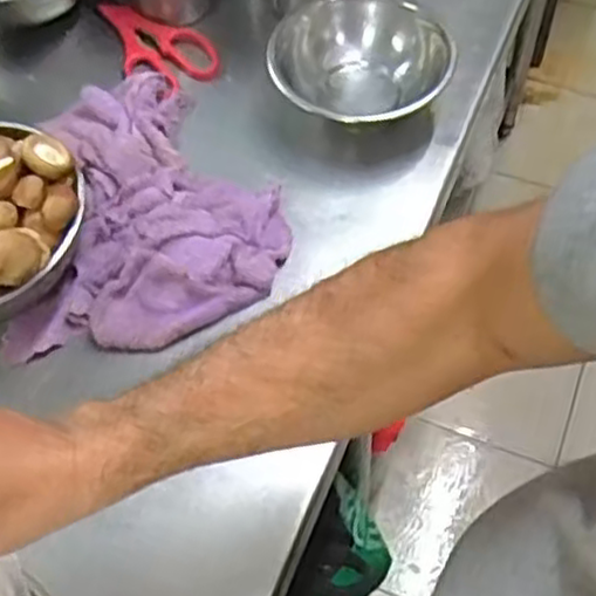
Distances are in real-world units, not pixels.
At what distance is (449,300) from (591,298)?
77 mm

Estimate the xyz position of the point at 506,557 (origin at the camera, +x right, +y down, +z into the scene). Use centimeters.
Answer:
(9.1, 11.3, 36.0)

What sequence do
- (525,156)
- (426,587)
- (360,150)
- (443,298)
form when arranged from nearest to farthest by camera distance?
(443,298) < (360,150) < (426,587) < (525,156)

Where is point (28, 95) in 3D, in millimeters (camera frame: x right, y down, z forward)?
(-252, -190, 761)

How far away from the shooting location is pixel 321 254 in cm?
64.9

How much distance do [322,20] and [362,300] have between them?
1.371 ft

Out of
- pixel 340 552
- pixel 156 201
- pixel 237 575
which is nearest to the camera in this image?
pixel 237 575

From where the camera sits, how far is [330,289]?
38.1 centimetres

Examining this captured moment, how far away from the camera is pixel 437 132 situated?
703mm

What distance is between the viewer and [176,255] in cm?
61.4

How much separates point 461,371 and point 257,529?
9.29 inches

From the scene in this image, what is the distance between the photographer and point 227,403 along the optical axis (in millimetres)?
370

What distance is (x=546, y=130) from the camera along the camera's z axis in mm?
1826

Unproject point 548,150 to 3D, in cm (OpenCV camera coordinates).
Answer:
(55.7, -32.8, 180.6)

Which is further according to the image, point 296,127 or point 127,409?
point 296,127

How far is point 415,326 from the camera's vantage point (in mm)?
360

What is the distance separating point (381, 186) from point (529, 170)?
3.897ft

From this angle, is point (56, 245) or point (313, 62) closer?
point (56, 245)

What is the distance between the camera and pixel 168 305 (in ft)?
2.000

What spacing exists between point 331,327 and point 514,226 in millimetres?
92

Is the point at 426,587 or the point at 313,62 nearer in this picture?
the point at 313,62

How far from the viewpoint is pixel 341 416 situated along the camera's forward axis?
1.239 ft

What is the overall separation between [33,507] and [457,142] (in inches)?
18.63
